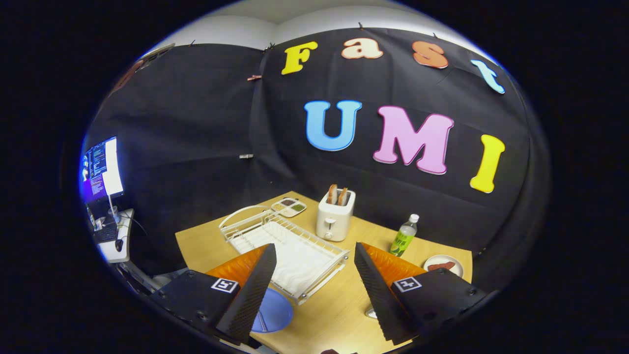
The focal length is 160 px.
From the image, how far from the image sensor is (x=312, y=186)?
97.1cm

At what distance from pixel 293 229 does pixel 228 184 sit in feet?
2.19

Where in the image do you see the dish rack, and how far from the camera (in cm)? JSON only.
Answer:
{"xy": [290, 251], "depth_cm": 51.7}

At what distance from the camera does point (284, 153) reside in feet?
3.30

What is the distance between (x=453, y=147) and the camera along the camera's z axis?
19.38 inches

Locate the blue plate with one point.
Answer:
[273,314]

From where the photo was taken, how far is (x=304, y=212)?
0.80 metres

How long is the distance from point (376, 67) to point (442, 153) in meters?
0.55

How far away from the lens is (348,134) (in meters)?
0.74

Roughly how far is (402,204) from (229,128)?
3.799 ft

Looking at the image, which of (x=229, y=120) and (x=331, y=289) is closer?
(x=331, y=289)

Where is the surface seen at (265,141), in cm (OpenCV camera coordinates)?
(-37.2, -33.1, 104.0)

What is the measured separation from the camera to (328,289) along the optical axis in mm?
377

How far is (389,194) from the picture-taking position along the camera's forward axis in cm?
72.3

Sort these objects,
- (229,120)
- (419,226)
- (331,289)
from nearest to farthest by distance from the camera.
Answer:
(331,289), (419,226), (229,120)

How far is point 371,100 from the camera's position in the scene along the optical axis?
24.29 inches

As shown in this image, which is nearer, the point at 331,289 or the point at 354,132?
the point at 331,289

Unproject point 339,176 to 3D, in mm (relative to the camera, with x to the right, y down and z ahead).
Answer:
(108, -41, 843)

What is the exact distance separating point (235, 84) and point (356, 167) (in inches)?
41.17
